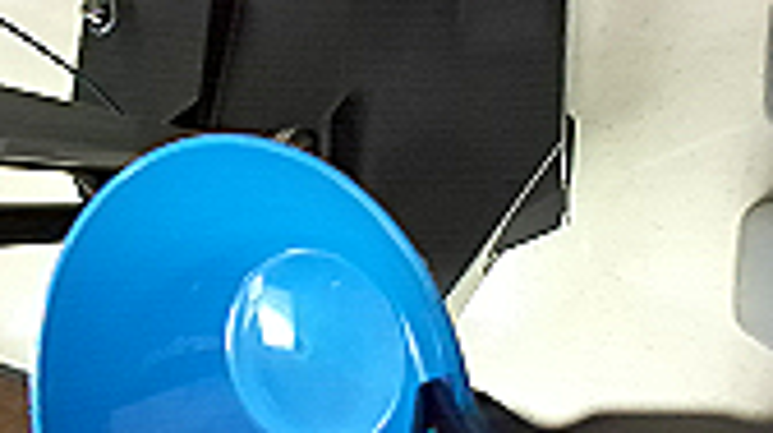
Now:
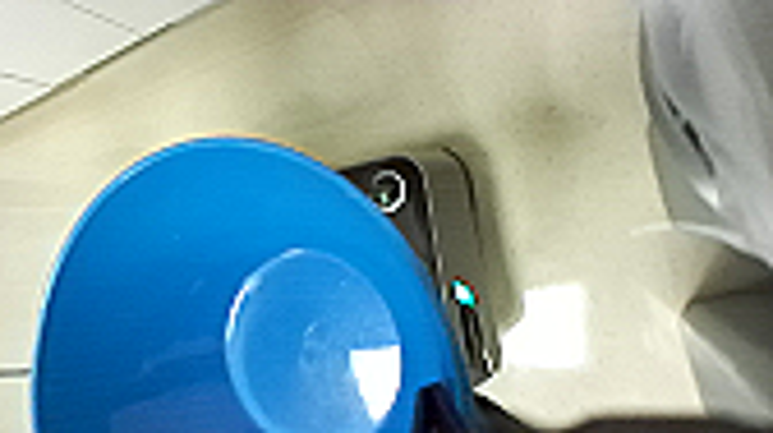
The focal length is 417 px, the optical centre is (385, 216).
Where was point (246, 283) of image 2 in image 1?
moved
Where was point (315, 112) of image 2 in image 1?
out of view
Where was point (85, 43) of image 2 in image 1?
out of view
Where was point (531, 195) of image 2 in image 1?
[617, 60]
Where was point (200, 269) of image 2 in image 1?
moved
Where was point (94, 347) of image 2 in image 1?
moved
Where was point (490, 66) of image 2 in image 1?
out of view
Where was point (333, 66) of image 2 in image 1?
out of view
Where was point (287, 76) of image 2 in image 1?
out of view
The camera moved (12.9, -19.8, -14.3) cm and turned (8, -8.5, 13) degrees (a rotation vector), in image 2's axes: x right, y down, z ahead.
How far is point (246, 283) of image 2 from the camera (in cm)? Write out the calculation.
Same point in image 1: it moved, so can't triangulate
Depth by eye: about 21.4 cm
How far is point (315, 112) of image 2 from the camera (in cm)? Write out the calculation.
Same point in image 1: out of view, so can't triangulate
Depth by eye: about 96.5 cm
